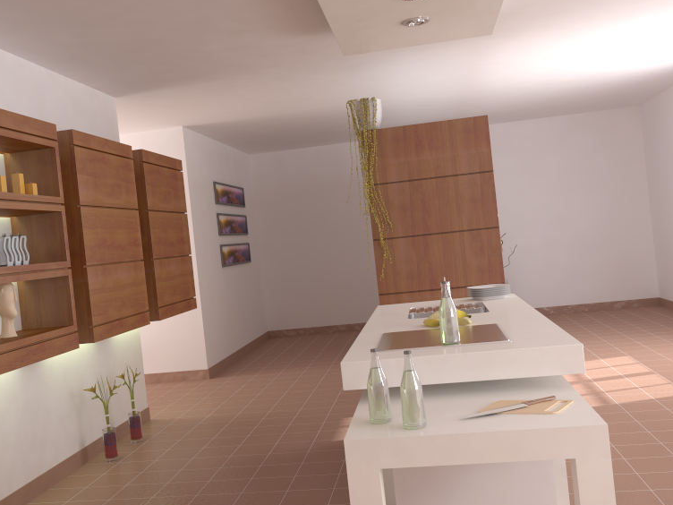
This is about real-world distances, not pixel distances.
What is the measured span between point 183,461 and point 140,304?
105 cm

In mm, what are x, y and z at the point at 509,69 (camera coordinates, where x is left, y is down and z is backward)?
(-1444, -1532, -6729)

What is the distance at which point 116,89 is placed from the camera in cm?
575

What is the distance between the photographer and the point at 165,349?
25.6ft

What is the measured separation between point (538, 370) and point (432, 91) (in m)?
5.02

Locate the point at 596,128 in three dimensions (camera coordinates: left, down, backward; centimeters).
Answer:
(-326, -156, -1018)

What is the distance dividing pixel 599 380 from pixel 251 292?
16.4 feet

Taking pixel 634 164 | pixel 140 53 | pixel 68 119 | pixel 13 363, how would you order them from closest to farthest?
pixel 13 363, pixel 140 53, pixel 68 119, pixel 634 164

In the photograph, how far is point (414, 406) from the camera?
238 cm

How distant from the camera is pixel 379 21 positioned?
4230mm

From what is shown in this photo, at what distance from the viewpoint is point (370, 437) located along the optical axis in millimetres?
2340

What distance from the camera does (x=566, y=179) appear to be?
10235 mm

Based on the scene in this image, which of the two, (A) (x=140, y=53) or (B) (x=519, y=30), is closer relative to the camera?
(A) (x=140, y=53)

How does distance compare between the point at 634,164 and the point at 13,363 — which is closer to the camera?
the point at 13,363

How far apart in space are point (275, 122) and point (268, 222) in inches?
108

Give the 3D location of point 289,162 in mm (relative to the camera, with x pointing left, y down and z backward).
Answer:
(634, -1208, -10632)

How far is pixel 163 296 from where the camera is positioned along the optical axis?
557cm

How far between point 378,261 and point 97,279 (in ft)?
7.02

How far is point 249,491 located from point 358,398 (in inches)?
86.4

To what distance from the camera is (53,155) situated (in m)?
4.12

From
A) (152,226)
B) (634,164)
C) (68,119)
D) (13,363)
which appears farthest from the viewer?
(634,164)

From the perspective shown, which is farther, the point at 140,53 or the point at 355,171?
the point at 355,171

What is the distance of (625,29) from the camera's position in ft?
18.8
